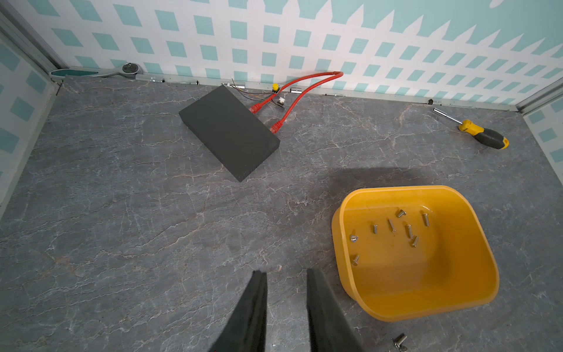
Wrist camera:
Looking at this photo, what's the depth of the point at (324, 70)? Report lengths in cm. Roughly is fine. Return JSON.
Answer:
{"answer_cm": 45}
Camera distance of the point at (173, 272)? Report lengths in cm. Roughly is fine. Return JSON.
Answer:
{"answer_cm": 28}
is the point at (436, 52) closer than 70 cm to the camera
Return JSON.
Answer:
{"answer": true}
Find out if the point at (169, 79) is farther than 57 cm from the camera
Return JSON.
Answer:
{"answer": false}
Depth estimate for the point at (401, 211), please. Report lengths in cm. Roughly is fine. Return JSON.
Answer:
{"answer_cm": 37}
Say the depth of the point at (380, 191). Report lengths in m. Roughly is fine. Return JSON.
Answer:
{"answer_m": 0.32}
